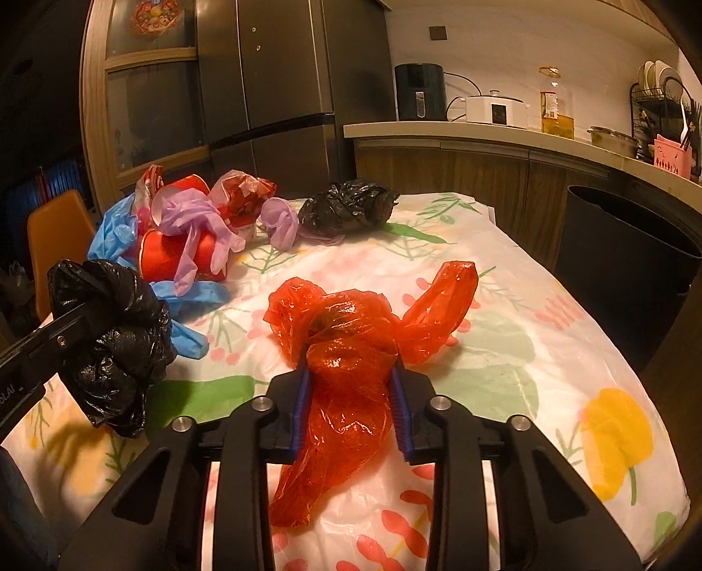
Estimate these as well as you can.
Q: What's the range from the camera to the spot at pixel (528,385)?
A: 12.7 centimetres
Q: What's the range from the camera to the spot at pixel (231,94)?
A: 84.1 centimetres
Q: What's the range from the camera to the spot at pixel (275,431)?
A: 6.8 centimetres
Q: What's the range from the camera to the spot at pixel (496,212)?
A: 76.7 centimetres
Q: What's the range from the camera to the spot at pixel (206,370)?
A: 15.7 centimetres
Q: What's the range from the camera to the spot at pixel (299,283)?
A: 16.4 centimetres
